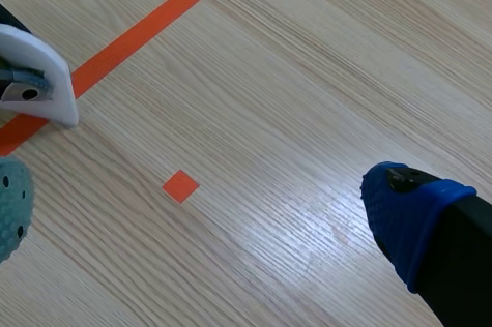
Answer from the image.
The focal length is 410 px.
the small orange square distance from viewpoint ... 30.5 centimetres
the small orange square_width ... 2.0 centimetres
